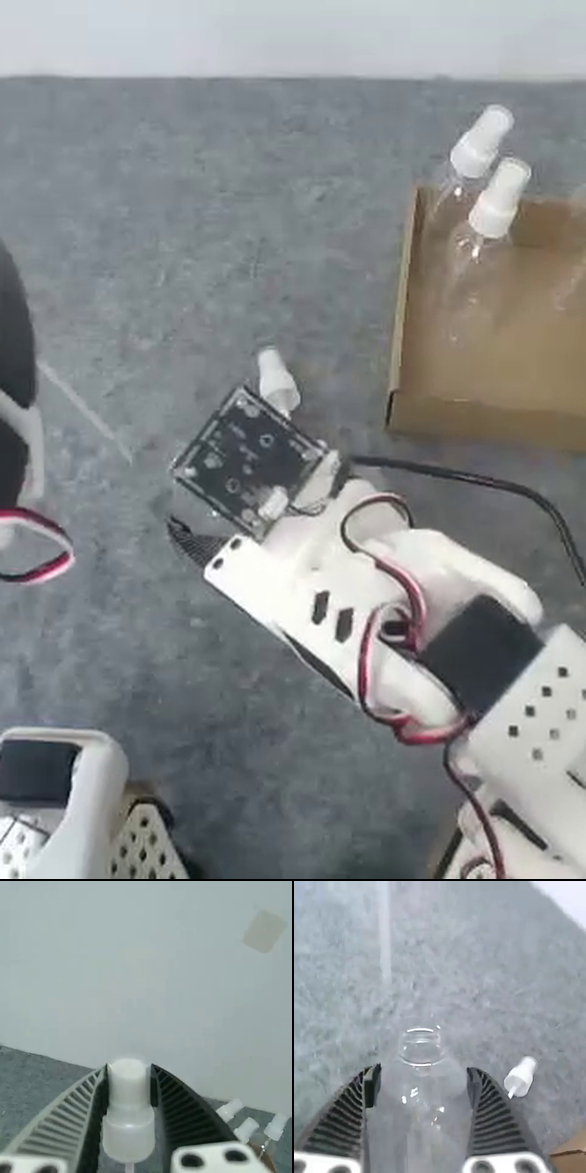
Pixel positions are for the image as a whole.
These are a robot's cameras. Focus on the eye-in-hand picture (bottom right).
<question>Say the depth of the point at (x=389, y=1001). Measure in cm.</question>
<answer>Roughly 30.6 cm.</answer>
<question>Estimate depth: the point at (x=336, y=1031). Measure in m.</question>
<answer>Roughly 0.272 m.</answer>
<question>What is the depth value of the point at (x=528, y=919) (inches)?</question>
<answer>Roughly 17.3 in.</answer>
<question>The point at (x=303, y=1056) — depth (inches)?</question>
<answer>Roughly 10.1 in.</answer>
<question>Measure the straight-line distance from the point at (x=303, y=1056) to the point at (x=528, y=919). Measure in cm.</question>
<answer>Roughly 38.0 cm.</answer>
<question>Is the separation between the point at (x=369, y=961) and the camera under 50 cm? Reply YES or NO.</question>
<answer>YES.</answer>
